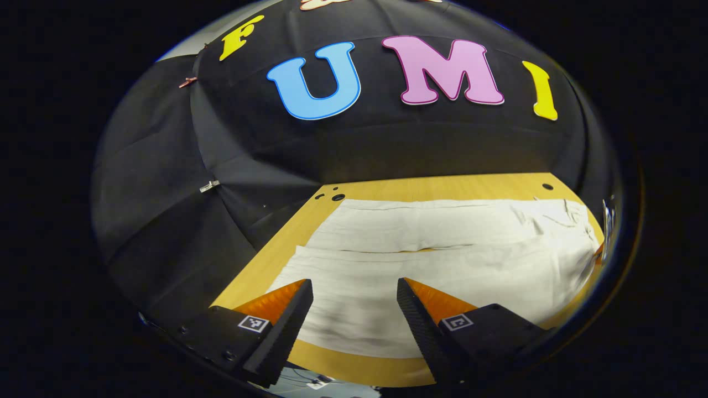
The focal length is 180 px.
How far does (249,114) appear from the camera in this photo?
579mm

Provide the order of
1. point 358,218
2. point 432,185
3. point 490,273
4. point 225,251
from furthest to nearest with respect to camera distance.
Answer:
point 225,251 → point 432,185 → point 358,218 → point 490,273

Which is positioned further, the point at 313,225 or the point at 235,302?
the point at 313,225

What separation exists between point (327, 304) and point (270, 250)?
0.981ft

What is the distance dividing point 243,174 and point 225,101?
17.37 inches

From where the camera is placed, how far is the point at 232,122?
614mm

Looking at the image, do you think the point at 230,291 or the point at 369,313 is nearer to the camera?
the point at 369,313

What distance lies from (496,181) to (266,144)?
0.98 m

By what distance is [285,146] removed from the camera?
686mm

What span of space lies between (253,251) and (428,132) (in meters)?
1.07

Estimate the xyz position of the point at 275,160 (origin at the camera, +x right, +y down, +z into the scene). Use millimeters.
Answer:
(-373, -230, 755)

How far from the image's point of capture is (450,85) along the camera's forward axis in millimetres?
367

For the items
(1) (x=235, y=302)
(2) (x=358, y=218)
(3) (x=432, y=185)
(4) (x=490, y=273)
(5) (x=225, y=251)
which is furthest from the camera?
(5) (x=225, y=251)

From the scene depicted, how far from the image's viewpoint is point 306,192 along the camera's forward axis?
891mm

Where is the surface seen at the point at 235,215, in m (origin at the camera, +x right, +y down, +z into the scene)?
(-0.630, 0.078, 0.787)

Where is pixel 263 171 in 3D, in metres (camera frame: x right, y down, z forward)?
(-0.456, -0.179, 0.797)

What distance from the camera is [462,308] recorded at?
0.08 metres

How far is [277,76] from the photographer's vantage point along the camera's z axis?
446mm

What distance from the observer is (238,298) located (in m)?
0.32

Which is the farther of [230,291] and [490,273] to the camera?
[230,291]

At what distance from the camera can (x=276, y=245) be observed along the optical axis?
0.51 meters

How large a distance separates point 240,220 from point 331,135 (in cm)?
68.1

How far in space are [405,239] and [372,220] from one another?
0.429 feet
